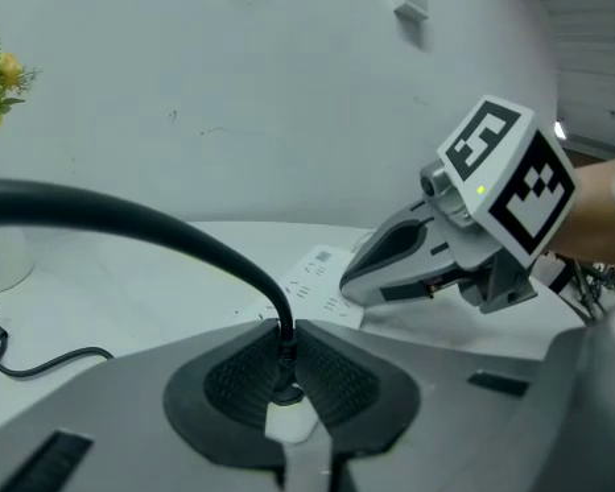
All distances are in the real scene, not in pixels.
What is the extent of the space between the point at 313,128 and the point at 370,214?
0.886ft

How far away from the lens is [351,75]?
13.47 inches

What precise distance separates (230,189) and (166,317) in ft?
0.939

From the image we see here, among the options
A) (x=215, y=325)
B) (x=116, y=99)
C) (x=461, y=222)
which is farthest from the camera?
(x=116, y=99)

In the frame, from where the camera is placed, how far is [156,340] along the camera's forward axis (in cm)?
15.2

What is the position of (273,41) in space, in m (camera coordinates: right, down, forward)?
(-0.056, -0.395, 0.266)

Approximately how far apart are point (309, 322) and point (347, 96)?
17.90 inches

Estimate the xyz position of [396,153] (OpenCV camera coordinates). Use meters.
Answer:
(0.237, -0.234, 0.467)

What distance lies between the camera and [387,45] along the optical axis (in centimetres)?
32.3

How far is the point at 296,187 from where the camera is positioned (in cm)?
42.9

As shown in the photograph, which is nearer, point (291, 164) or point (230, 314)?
point (230, 314)

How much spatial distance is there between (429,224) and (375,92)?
1.333ft

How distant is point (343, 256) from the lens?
10.59 inches

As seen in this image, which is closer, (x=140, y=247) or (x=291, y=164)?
(x=140, y=247)

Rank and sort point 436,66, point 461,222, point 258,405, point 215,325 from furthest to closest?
point 436,66 > point 215,325 > point 461,222 > point 258,405

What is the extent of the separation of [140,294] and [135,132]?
32.0 cm

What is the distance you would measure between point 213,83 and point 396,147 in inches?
17.75

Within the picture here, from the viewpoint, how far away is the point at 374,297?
0.173 metres

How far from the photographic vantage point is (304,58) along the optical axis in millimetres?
299

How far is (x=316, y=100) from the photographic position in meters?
0.350

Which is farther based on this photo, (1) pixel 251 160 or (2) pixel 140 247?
(1) pixel 251 160

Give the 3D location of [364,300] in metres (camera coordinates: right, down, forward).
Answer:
(0.053, 0.051, 0.184)

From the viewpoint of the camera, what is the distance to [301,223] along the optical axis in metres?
0.430
